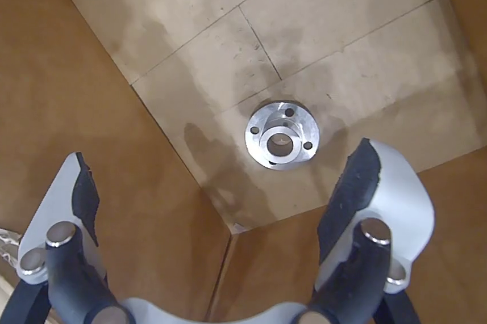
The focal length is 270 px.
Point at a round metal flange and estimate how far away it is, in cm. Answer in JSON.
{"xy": [281, 134], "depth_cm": 21.3}
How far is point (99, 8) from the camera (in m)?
0.21
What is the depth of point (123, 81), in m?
0.23
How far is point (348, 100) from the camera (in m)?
0.19
